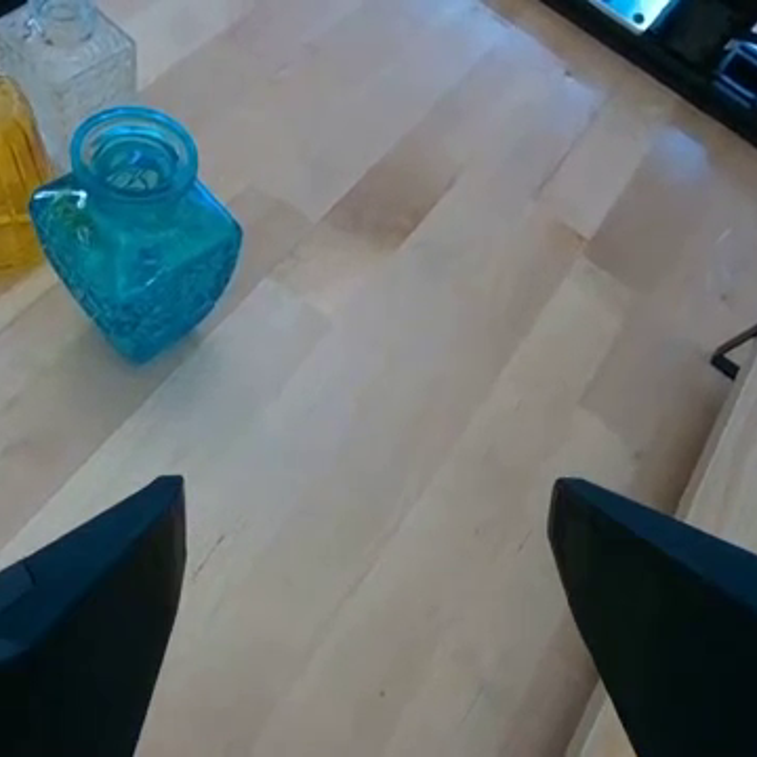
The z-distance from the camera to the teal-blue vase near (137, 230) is 268 millimetres.
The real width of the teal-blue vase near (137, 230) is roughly 72 millimetres.
